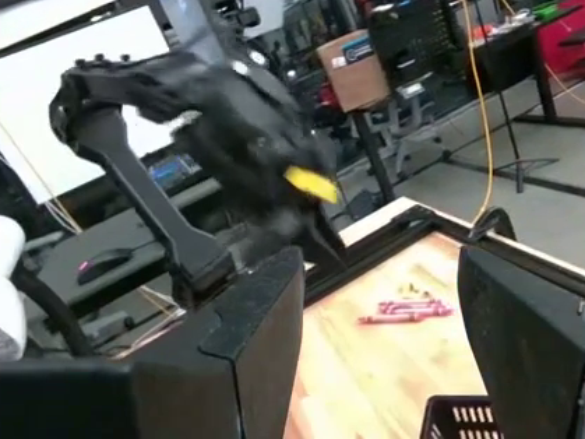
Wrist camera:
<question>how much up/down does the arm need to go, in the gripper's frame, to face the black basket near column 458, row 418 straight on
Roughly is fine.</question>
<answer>10 inches down</answer>
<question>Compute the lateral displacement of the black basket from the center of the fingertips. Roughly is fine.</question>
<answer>3 inches right</answer>
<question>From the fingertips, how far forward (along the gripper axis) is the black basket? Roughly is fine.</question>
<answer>approximately 8 inches</answer>
